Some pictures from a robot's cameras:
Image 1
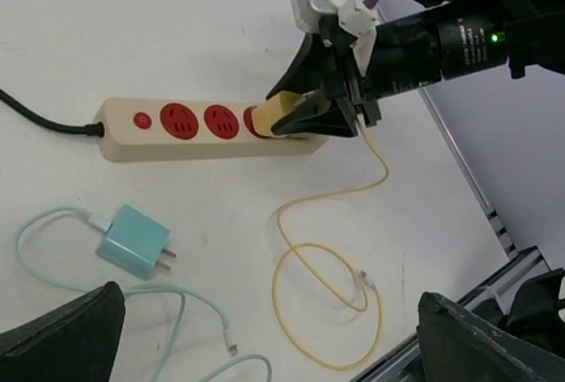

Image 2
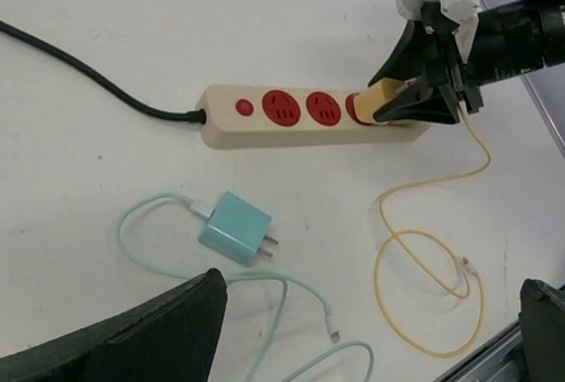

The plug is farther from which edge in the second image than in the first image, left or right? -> left
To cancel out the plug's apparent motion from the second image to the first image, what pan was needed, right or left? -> left
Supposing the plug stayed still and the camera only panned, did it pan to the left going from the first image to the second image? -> yes
